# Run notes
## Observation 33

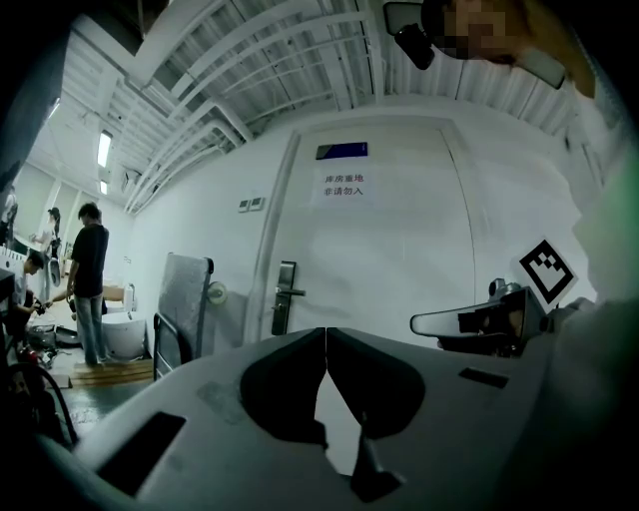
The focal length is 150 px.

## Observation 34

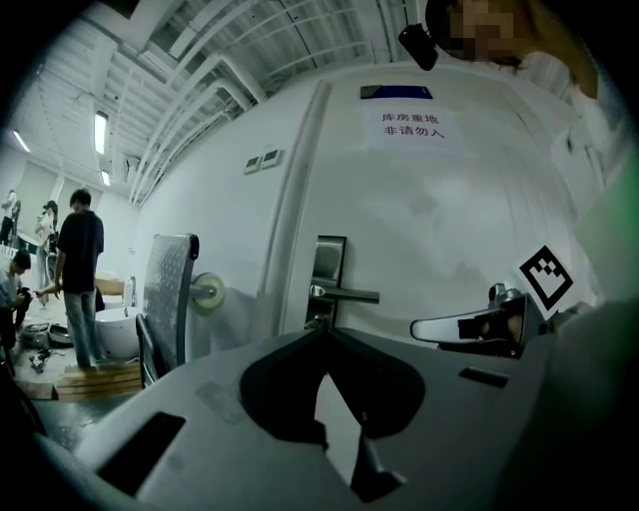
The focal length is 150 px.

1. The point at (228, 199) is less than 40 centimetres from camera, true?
Nope
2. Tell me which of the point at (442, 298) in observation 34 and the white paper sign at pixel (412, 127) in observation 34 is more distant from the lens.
It would be the white paper sign at pixel (412, 127) in observation 34.
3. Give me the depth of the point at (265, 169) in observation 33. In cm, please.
Close to 91.1 centimetres.
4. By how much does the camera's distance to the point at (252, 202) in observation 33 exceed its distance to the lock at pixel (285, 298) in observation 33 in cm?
About 24.4 centimetres.
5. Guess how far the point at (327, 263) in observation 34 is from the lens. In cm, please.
33.6 centimetres from the camera.
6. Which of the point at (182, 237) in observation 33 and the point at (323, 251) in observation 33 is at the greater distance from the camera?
The point at (182, 237) in observation 33.
